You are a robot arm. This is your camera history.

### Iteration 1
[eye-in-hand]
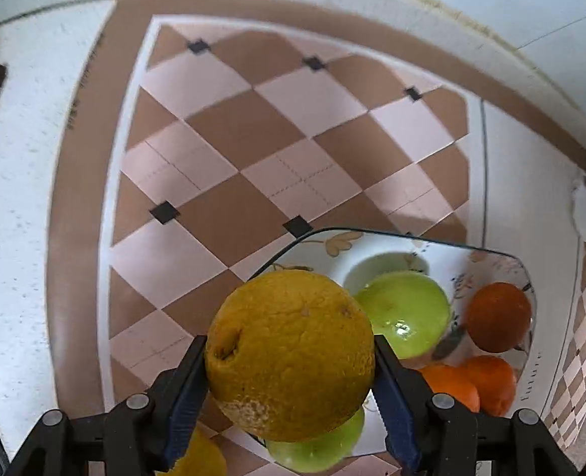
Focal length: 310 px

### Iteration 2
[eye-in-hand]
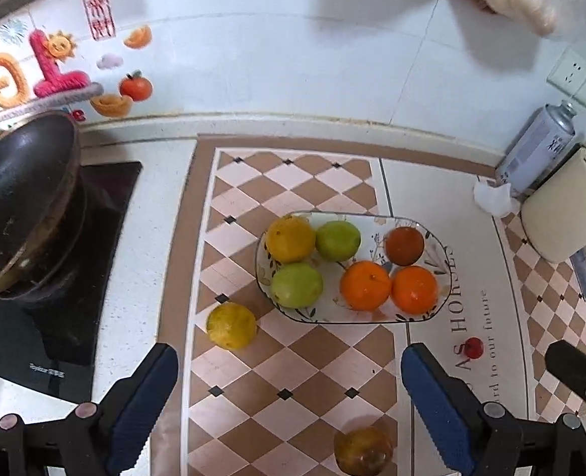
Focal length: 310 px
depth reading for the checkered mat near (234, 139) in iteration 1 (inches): 7.4
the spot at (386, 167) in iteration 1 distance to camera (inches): 8.3
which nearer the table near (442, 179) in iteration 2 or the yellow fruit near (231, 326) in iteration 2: yellow fruit
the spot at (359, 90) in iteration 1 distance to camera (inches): 8.2
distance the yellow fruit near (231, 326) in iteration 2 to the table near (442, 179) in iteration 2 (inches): 18.2
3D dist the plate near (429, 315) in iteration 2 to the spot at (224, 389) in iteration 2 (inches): 11.1
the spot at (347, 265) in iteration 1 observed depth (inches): 7.5
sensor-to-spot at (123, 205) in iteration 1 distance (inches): 6.8
